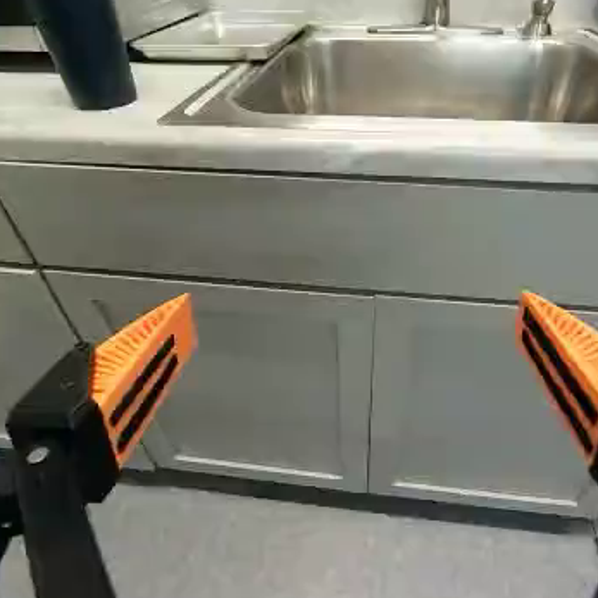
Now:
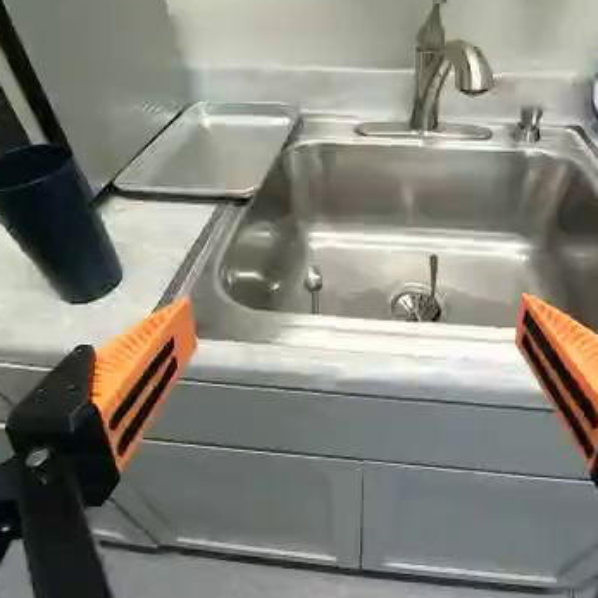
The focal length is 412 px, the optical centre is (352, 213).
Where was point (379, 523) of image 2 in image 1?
[392, 406]
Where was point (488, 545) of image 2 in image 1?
[507, 439]
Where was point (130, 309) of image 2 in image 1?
[144, 116]
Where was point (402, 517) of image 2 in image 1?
[416, 395]
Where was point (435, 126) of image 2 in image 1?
[447, 22]
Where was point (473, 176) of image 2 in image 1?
[484, 71]
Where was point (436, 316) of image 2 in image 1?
hidden
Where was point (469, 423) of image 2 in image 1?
[488, 216]
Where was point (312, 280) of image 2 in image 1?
hidden
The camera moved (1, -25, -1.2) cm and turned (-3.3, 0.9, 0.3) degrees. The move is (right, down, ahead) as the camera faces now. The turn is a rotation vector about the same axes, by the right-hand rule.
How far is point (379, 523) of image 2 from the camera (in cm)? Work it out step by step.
Same point in image 1: (392, 406)
Lens distortion: small
With the camera's turn undone = (392, 406) rotated by (3.3, -0.9, -0.3) degrees = (385, 377)
Parallax in y = 377 - 523 = -146 px
Pixels from centre = 377 - 213 = 164 px
Depth = (focal length · move down - pixels from centre · move ahead) / parallax = (412 · (-25) - 164 · (-1.2)) / (-146) = (-10300 - (-196.8)) / (-146) = -10103.2 / (-146) = 69.2 cm
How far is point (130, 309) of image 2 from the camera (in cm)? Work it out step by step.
Same point in image 1: (144, 116)
Lens distortion: small
With the camera's turn undone = (144, 116) rotated by (3.3, -0.9, -0.3) degrees = (132, 91)
Parallax in y = 91 - 309 = -218 px
Pixels from centre = 91 - 213 = -122 px
Depth = (focal length · move down - pixels from centre · move ahead) / parallax = (412 · (-25) - (-122) · (-1.2)) / (-218) = (-10300 - 146.4) / (-218) = -10446.4 / (-218) = 47.9 cm
